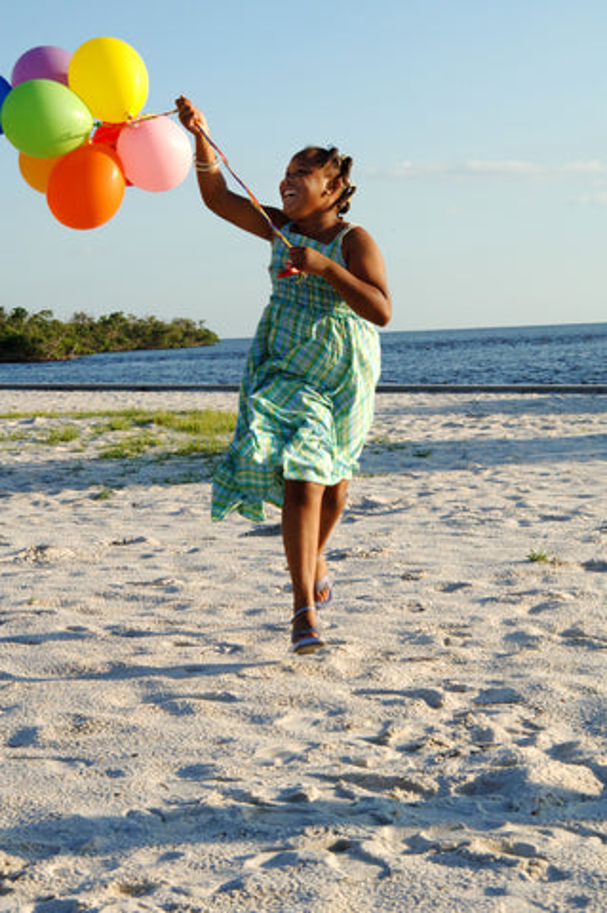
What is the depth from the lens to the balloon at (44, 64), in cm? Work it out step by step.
Edges: (13, 67), (69, 65)
True size across the view ≈ 25.0 cm
Size in pixels = √((69 - 13)² + (67 - 65)²) = 56 px
Focal length ≈ 980 px
Distance from the camera = focal length × true size / size in pixels = 980 × 25.0 / 56 = 437.5 cm
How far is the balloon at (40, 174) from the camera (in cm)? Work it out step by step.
Edges: (57, 158), (44, 194)
True size across the view ≈ 17.3 cm
Size in pixels = √((57 - 44)² + (194 - 158)²) = 38 px
Distance from the camera = focal length × true size / size in pixels = 980 × 17.3 / 38 = 446.2 cm
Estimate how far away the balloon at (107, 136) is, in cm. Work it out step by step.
Edges: (118, 124), (110, 148)
True size across the view ≈ 11.2 cm
Size in pixels = √((118 - 110)² + (148 - 124)²) = 25 px
Distance from the camera = focal length × true size / size in pixels = 980 × 11.2 / 25 = 439.0 cm
